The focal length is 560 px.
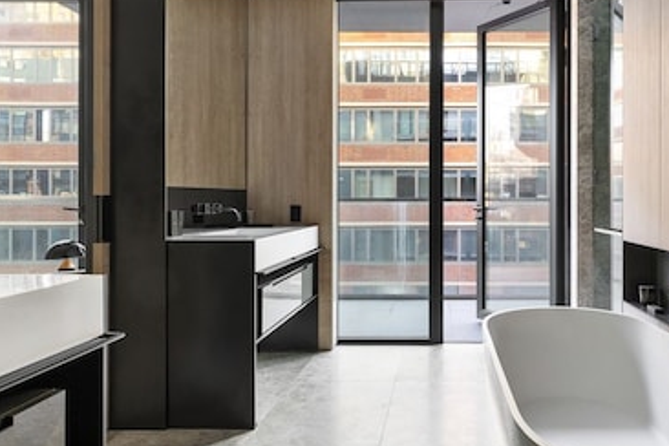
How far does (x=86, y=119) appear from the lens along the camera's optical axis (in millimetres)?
2769

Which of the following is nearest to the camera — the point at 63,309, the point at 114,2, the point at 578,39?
the point at 63,309

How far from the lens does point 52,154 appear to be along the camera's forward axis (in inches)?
101

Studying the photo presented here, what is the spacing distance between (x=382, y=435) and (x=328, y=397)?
2.11ft

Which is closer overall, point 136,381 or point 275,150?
point 136,381

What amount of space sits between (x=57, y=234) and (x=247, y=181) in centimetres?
185

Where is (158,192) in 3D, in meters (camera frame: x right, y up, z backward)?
(-0.83, 0.15, -2.90)

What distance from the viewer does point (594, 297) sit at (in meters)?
3.82

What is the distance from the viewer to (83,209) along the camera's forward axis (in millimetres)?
2754

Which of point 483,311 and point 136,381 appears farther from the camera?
point 483,311

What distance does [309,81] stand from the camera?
4241 mm

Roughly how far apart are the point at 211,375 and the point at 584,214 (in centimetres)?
270

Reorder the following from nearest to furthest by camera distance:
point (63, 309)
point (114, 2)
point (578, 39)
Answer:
point (63, 309), point (114, 2), point (578, 39)

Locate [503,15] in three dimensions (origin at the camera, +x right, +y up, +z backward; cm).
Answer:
(134, 165, -419)

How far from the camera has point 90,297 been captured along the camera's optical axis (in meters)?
1.57

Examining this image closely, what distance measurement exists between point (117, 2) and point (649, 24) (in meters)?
2.60

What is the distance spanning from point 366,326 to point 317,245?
2.64 ft

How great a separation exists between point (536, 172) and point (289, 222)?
1.96 meters

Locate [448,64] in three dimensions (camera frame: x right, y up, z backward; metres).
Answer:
(0.94, 1.29, -4.38)

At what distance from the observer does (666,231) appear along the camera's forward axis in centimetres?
231

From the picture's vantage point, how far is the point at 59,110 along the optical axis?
2.61m

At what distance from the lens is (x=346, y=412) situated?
3.13 meters

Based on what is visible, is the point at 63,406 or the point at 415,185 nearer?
the point at 63,406
